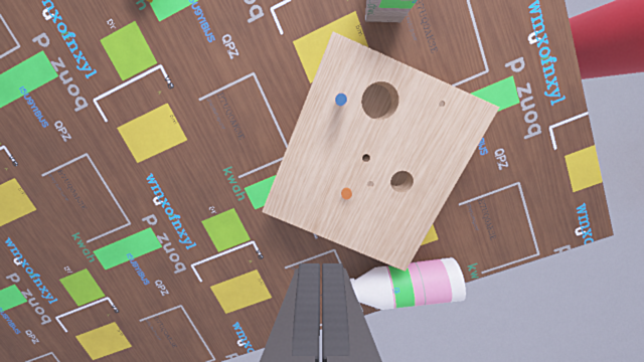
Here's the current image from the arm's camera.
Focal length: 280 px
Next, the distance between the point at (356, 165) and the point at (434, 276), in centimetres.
16.4
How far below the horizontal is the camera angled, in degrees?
75
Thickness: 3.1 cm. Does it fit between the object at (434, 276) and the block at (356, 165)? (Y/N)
N
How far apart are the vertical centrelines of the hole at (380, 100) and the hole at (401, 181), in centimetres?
8.3
